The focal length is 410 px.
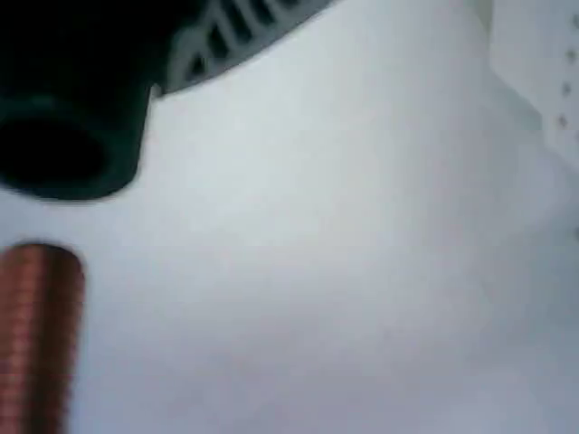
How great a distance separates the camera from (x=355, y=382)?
244mm

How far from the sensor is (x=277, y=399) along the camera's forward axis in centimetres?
24.0

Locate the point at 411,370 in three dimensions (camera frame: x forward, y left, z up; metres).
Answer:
(0.245, -0.076, -0.095)

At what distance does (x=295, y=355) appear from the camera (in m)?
0.25

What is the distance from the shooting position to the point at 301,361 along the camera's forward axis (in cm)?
25.2

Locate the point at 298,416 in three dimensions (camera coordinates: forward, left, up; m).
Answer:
(0.234, -0.008, -0.117)

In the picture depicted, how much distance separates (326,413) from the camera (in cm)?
23.5

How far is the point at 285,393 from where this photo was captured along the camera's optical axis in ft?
0.79

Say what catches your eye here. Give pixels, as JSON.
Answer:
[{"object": "black sleeve", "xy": [64, 136]}]

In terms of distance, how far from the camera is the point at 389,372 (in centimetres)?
24.6

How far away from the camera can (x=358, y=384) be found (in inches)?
9.57
